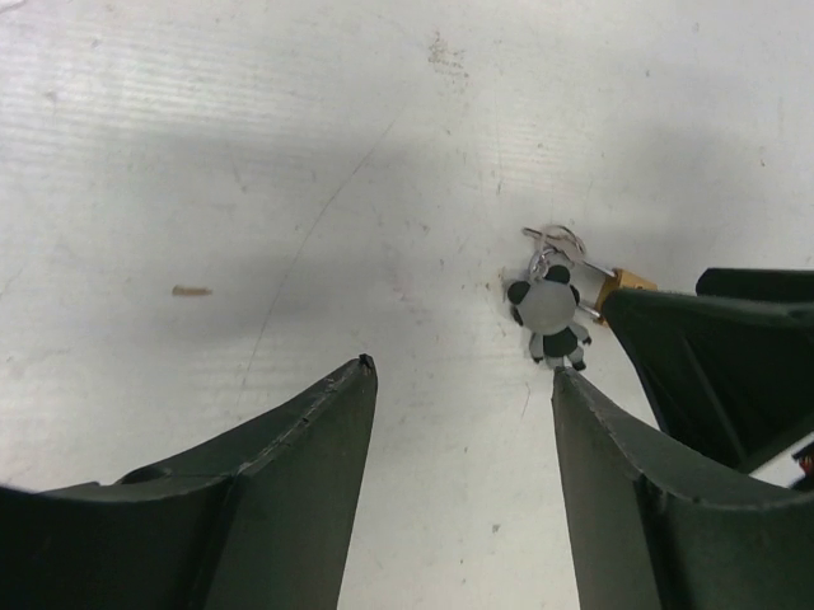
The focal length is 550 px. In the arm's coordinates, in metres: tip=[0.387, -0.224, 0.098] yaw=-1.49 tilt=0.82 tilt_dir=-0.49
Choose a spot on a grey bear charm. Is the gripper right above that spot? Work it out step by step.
Grey bear charm: at (544, 299)
Spot straight below the gripper: (362, 312)
Error right in the picture ≈ 0.076 m
Error up in the picture ≈ 0.002 m
Picture right, in the arm's axes = (cos(yaw), sin(yaw)) = (cos(-1.49), sin(-1.49)) = (0.081, -0.997)
Picture up, in the arm's axes = (-sin(yaw), cos(yaw)) = (0.997, 0.081)
Move = error right × picture right + error up × picture up = 0.076 × (0.081, -0.997) + 0.002 × (0.997, 0.081) = (0.008, -0.076) m
New position = tip + move = (0.387, -0.224) + (0.008, -0.076) = (0.395, -0.300) m
Distance to move = √(0.008² + (-0.076)²) = 0.076 m
Lined up (within 0.02 m)? 0.076 ≥ 0.02, so no
